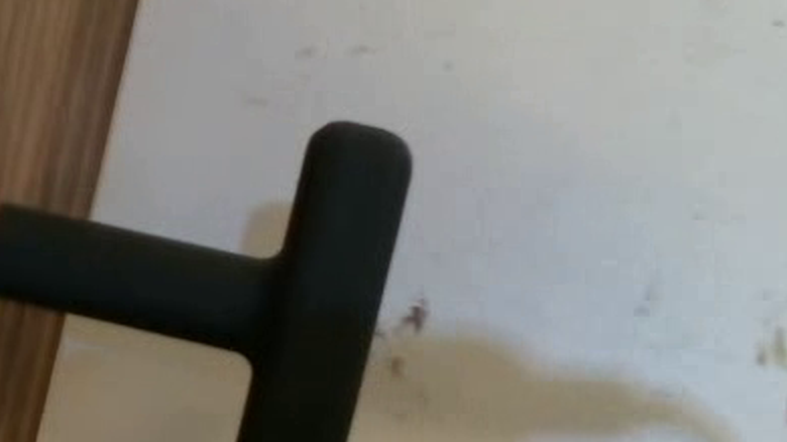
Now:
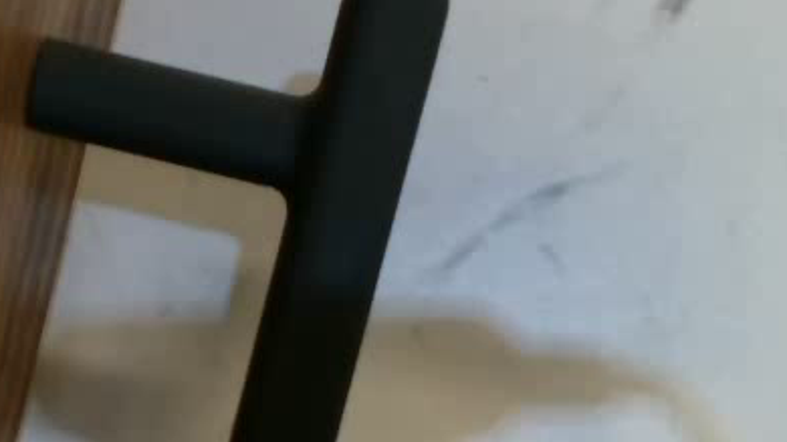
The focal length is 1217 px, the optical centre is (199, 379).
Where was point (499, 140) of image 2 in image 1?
out of view
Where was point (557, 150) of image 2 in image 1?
out of view
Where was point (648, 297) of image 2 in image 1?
out of view
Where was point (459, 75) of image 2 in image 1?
out of view
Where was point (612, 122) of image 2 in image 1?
out of view
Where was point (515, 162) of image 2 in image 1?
out of view
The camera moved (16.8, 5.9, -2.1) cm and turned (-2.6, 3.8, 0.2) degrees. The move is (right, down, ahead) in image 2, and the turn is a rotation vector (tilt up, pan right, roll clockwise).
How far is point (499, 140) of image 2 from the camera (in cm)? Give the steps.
In image 1: out of view, so can't triangulate
Depth ≈ 23.9 cm
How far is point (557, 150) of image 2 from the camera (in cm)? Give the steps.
In image 1: out of view, so can't triangulate
Depth ≈ 23.8 cm
